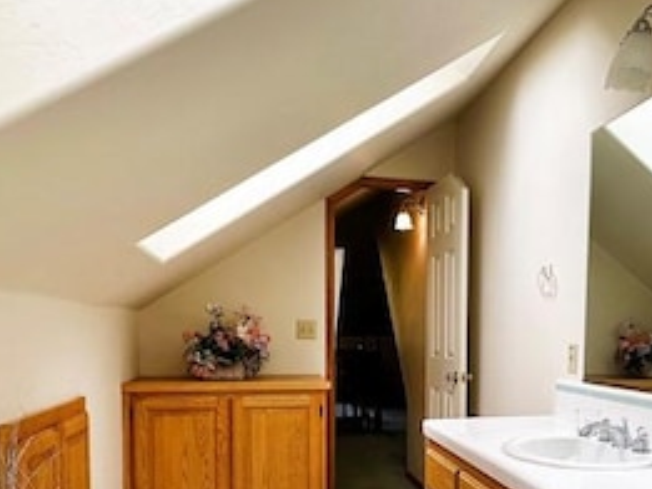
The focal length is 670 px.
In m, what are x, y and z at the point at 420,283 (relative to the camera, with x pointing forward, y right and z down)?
(4.94, 0.73, 0.30)

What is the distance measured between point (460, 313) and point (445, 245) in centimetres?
47

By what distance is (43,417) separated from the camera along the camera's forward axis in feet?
6.88

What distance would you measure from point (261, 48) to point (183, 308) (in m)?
2.68

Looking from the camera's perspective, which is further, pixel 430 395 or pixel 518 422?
pixel 430 395

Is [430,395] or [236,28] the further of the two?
[430,395]

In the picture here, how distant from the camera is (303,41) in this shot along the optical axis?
1.58 m

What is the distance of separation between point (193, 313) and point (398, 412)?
5.14 m

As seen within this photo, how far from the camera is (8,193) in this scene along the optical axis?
58.4 inches

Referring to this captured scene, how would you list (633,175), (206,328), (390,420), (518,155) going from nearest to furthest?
1. (633,175)
2. (518,155)
3. (206,328)
4. (390,420)

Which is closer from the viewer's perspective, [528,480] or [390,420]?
[528,480]

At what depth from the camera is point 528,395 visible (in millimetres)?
2907

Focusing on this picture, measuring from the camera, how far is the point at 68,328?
254 cm

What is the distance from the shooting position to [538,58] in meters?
3.05

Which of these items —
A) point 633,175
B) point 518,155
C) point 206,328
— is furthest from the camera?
point 206,328

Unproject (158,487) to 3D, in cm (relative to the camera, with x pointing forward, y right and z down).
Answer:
(339, -81, 123)

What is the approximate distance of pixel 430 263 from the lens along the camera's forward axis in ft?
14.2

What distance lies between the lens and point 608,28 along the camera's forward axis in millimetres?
2411

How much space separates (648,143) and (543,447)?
1042 mm

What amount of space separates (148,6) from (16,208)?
0.54m

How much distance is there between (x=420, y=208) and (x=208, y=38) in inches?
143

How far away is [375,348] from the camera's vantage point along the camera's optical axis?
8.32m

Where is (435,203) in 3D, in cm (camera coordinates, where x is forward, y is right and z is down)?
(417, 70, -23)
